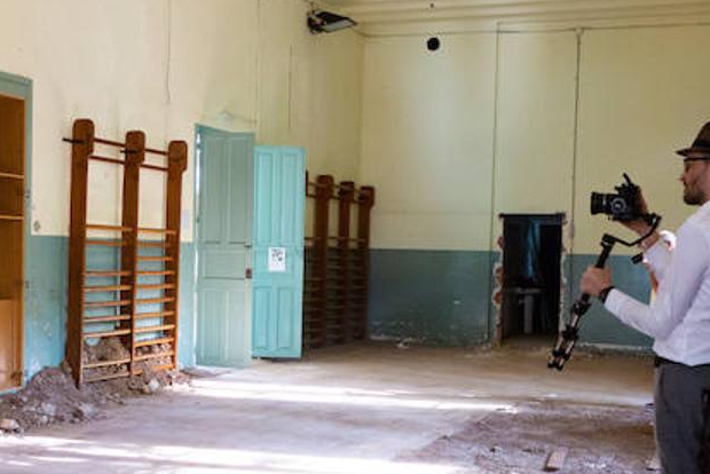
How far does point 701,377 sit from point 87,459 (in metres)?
3.90

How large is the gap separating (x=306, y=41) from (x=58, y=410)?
6.80m

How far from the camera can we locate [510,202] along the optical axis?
1364 cm

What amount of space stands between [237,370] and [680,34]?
7399 mm

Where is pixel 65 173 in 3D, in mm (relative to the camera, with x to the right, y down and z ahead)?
(-2326, -504, 7896)

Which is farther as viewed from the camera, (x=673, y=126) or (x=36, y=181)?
(x=673, y=126)

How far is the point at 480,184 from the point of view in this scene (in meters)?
13.8

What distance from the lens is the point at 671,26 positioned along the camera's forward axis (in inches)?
515

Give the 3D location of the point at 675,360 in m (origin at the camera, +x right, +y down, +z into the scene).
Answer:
(0.89, 0.35, 2.75)

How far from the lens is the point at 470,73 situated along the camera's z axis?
13839 mm

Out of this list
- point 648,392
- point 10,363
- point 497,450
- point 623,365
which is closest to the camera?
point 497,450

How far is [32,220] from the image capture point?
24.7ft

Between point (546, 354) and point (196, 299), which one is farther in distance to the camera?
point (546, 354)

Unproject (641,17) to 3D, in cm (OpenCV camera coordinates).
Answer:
(369, -280, 1301)

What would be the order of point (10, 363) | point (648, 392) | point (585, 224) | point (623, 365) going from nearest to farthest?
1. point (10, 363)
2. point (648, 392)
3. point (623, 365)
4. point (585, 224)

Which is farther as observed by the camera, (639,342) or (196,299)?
(639,342)

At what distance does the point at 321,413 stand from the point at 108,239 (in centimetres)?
246

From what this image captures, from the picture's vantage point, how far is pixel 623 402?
838 cm

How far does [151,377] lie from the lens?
8581mm

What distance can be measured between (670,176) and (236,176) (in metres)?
6.07

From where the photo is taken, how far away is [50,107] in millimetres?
7679

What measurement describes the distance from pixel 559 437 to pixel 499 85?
25.9 ft

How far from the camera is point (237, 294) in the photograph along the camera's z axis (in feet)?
32.4
